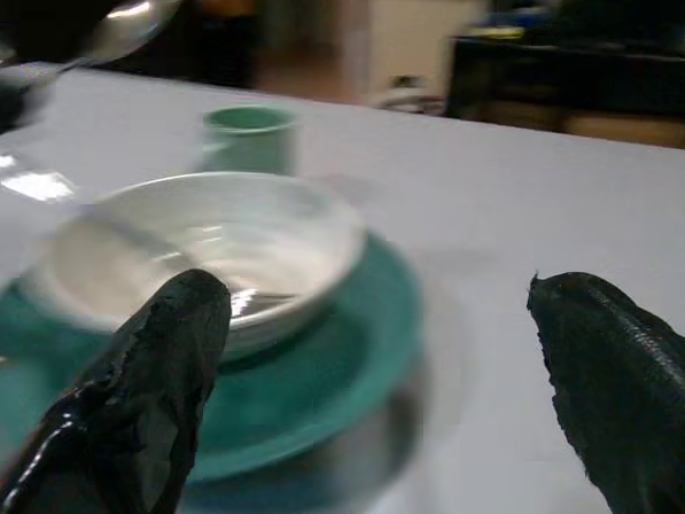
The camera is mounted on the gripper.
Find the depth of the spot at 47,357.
It's about 22.7 cm away.
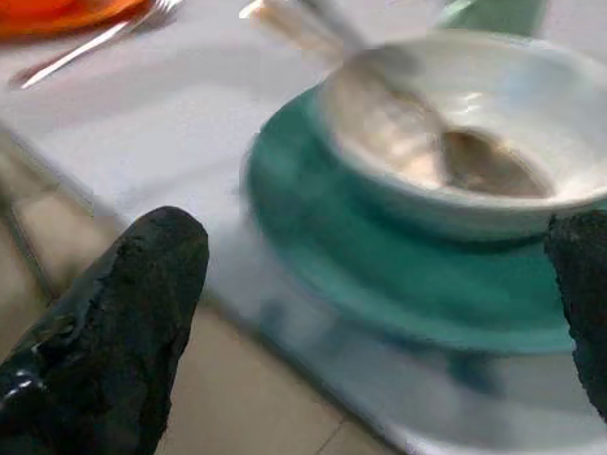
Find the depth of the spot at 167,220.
It's about 9.3 cm away.
